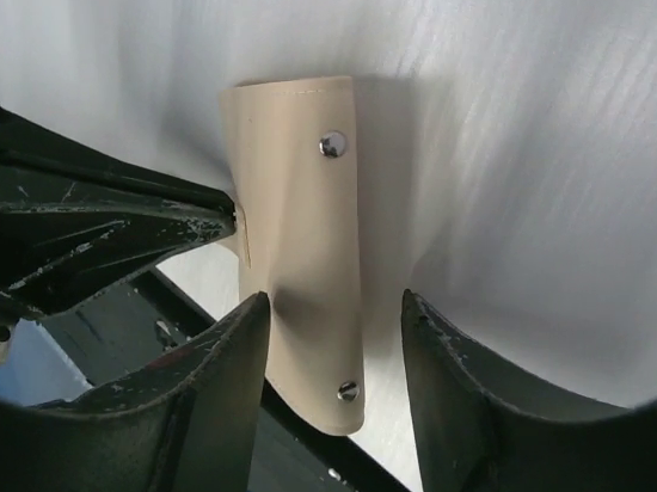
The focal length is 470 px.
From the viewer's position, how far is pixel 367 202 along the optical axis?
0.489ft

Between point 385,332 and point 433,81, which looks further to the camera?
point 385,332

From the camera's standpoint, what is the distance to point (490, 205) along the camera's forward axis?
12.4cm

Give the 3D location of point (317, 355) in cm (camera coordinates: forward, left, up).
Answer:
(14.6, 0.3, -3.4)

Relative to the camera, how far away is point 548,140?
110 millimetres

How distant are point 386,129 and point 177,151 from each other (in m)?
0.109

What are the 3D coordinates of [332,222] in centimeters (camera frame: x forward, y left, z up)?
(13.1, -0.1, 0.6)

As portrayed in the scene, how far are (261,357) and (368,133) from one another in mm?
73

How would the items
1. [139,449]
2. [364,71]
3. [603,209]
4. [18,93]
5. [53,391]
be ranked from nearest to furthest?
[139,449] < [603,209] < [364,71] < [18,93] < [53,391]

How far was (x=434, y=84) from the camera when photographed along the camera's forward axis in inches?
4.89

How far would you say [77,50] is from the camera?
0.779ft

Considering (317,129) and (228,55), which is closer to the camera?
(317,129)

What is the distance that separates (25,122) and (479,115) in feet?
0.467

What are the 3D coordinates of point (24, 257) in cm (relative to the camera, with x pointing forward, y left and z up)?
(16.8, 10.7, -0.4)

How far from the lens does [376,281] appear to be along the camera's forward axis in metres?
0.156

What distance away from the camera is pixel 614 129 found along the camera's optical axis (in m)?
0.101

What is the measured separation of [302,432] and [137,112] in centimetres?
16.4

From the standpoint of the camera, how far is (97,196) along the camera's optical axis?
154mm

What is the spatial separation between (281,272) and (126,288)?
0.166 m

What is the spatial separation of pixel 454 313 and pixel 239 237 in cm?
8.4

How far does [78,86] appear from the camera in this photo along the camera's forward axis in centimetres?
24.7

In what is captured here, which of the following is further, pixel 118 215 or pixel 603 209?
pixel 118 215

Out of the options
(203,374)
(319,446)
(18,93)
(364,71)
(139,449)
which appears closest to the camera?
(139,449)
